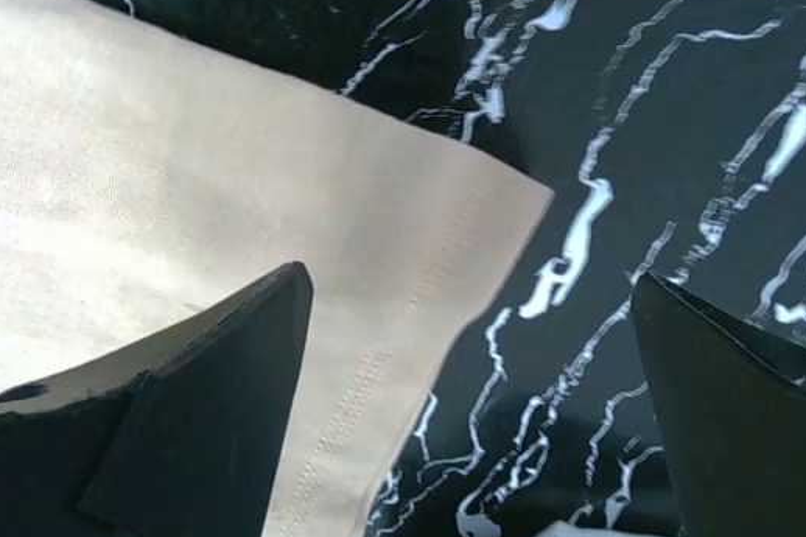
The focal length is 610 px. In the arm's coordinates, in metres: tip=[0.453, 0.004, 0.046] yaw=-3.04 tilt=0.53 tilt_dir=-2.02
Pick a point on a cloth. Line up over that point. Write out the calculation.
Cloth: pixel (150, 170)
Spot straight below the gripper: (433, 230)
Error right in the image ≈ -0.071 m
Error up in the image ≈ 0.027 m
Image right, in the arm's axes = (cos(yaw), sin(yaw)) = (cos(-3.04), sin(-3.04)) = (-0.995, -0.101)
Image up, in the arm's axes = (-sin(yaw), cos(yaw)) = (0.101, -0.995)
Move = error right × image right + error up × image up = -0.071 × (-0.995, -0.101) + 0.027 × (0.101, -0.995) = (0.073, -0.020) m
Target = tip + move = (0.453, 0.004) + (0.073, -0.020) = (0.526, -0.016) m
Distance to move = √(0.073² + (-0.020)²) = 0.076 m
Lined up to begin with (within 0.02 m)? 0.076 ≥ 0.02, so no
